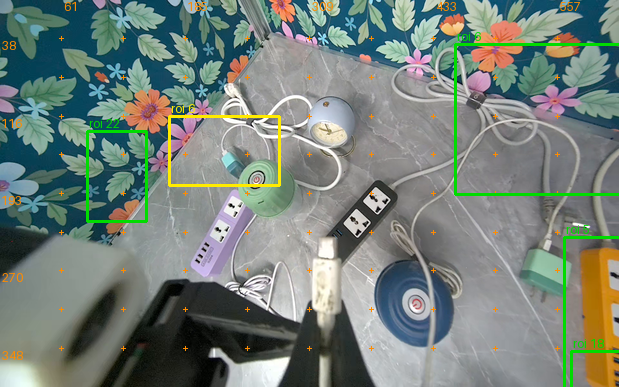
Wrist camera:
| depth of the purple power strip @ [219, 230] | 423 mm. |
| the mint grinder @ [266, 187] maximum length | 119 mm. |
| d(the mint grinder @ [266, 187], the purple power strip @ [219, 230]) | 165 mm. |
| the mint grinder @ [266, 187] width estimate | 83 mm. |
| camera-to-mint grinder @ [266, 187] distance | 335 mm. |
